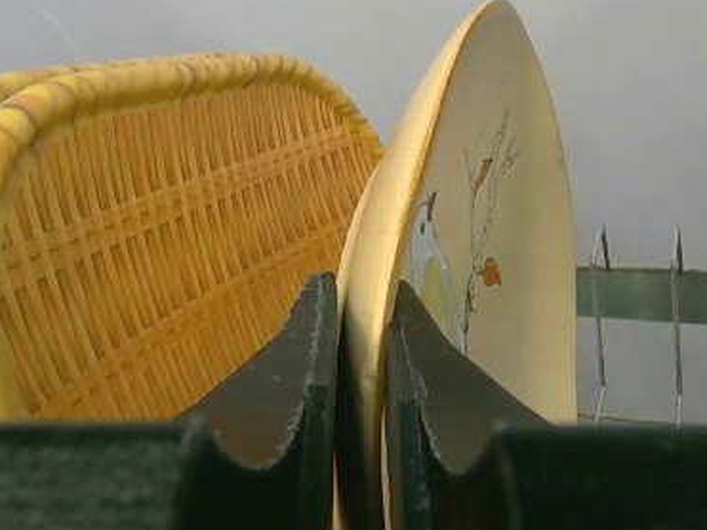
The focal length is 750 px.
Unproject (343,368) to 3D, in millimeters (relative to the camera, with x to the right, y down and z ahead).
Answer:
(-1, 16, 117)

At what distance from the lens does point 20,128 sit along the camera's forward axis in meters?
0.156

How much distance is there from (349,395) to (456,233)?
80 millimetres

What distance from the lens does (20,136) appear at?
0.509 feet

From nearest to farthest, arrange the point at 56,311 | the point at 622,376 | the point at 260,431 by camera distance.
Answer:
the point at 260,431
the point at 56,311
the point at 622,376

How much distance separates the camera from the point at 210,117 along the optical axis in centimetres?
22.1

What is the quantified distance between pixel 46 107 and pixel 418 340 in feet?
0.343

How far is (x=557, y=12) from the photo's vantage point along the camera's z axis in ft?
1.282

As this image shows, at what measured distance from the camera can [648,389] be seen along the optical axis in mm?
537

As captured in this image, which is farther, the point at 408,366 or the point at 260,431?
the point at 408,366

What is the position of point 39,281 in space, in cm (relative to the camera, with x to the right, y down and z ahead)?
(-6.7, 0.3, 16.1)

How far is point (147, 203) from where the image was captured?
19.8cm

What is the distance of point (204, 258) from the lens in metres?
0.219

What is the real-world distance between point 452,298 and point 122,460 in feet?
0.509

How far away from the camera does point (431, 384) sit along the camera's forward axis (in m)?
0.092

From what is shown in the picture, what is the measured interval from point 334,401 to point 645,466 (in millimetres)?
78

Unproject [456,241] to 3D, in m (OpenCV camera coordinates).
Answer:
(0.026, -0.006, 0.185)

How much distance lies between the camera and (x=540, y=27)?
399 mm

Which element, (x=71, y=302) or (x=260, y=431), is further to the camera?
(x=71, y=302)

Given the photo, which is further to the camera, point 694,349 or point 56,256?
point 694,349

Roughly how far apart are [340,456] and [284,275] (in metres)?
0.147

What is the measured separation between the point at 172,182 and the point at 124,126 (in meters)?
0.024

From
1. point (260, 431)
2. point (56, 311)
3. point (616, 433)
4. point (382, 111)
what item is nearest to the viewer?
point (616, 433)
